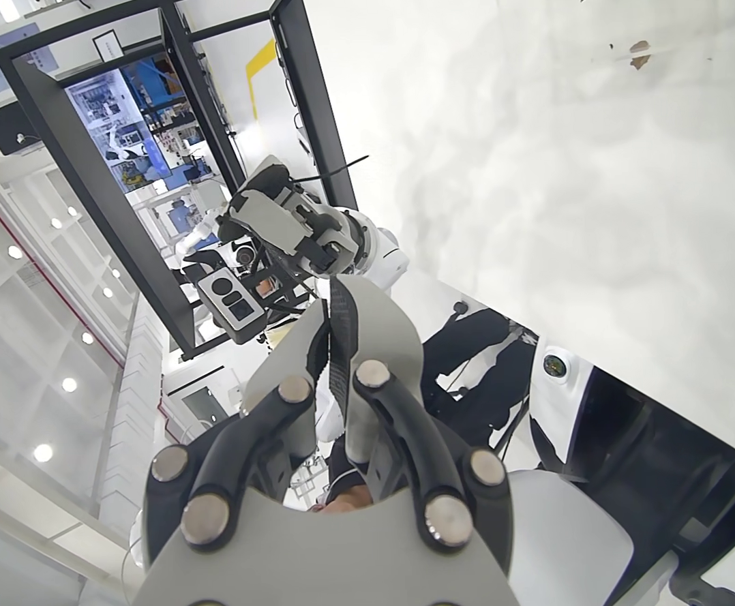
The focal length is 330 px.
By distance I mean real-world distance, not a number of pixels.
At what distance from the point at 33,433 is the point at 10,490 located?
2.235ft

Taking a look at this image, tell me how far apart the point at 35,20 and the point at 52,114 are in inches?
149.54

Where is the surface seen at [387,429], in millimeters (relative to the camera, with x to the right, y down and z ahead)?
(4, 30, 79)

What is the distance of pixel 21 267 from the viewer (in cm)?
318.6

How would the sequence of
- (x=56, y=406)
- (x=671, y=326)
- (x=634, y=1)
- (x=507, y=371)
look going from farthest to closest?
(x=56, y=406) > (x=507, y=371) > (x=671, y=326) > (x=634, y=1)

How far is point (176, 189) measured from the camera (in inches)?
131.97

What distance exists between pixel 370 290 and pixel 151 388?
4.791 metres

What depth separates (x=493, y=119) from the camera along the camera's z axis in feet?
0.893

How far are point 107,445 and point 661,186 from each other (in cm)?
448.7

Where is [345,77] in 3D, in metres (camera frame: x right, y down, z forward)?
(-0.033, -0.309, 0.426)

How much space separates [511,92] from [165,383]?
5223 millimetres

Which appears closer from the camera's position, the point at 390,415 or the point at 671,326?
the point at 390,415

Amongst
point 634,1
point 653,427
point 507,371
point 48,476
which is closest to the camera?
point 634,1

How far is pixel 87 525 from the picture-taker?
2394 mm

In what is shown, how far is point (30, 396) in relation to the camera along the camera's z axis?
8.869ft

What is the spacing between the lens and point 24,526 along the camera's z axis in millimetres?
2148

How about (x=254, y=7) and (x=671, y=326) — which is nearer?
(x=671, y=326)

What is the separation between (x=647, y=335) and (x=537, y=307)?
0.099 meters

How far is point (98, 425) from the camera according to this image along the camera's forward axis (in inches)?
133.09

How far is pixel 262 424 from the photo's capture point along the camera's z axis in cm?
7.3

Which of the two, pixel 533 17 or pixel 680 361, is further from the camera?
pixel 680 361

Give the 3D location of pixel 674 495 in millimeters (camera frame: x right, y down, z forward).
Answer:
(501, 315, 553)

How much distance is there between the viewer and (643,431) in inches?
22.85
